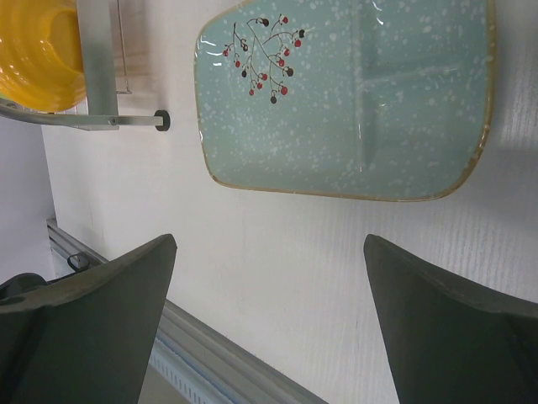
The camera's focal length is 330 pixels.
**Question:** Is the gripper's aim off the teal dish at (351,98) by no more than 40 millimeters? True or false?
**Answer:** false

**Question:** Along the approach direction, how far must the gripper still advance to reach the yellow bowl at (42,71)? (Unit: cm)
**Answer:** Around 19.5 centimeters to go.

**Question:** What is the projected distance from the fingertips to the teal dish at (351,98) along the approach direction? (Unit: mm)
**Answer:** Approximately 104 millimeters.

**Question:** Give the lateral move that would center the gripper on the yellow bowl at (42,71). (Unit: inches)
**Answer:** Around 8.0 inches left.

